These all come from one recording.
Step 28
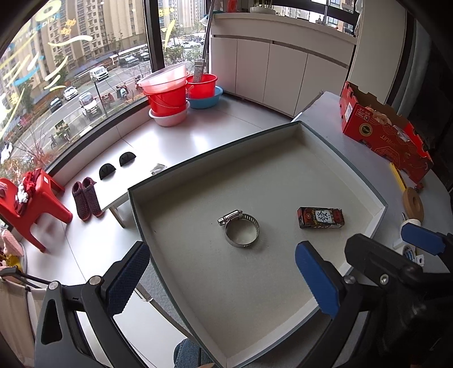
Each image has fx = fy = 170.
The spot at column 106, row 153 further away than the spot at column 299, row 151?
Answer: Yes.
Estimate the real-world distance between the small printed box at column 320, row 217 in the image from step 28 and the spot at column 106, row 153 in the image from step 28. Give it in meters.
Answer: Around 1.380 metres.
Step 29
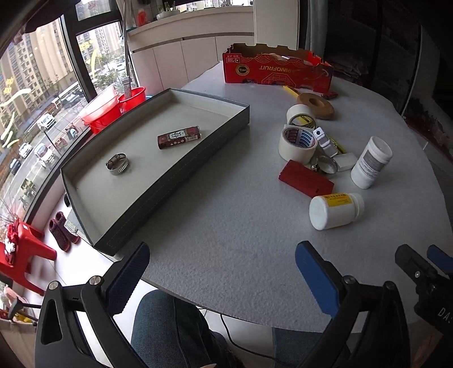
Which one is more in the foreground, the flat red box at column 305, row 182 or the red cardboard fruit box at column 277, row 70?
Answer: The flat red box is the nearer one.
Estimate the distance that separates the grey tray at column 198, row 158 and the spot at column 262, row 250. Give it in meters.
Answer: It's about 0.131 metres.
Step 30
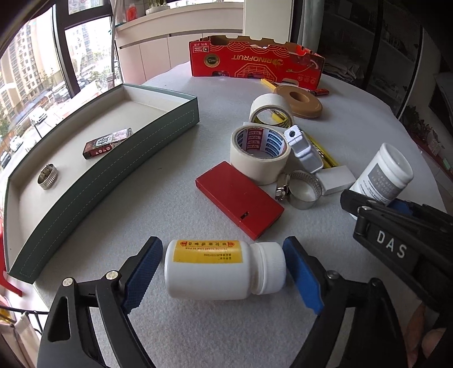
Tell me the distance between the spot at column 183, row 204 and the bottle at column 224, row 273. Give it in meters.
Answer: Around 0.073 metres, point to point.
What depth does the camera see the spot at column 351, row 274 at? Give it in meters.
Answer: That's 0.099 metres.
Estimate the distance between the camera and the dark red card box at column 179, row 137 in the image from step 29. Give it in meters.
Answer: Somewhere near 0.243 metres.
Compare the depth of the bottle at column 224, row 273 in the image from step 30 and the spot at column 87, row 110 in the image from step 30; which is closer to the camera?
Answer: Pretty sure it's the bottle at column 224, row 273 in the image from step 30.
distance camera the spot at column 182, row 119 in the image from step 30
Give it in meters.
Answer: Depth: 0.177 metres.
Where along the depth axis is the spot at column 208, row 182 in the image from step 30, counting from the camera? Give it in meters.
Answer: That's 0.138 metres.
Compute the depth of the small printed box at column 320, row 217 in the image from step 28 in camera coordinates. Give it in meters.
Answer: It's 0.181 metres away.
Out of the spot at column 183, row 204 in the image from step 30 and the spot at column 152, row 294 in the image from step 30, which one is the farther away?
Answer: The spot at column 183, row 204 in the image from step 30 is further away.
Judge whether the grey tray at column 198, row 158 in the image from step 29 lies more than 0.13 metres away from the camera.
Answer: Yes.
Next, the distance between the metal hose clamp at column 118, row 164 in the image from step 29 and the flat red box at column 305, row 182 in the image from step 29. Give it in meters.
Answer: They're about 0.270 metres apart.
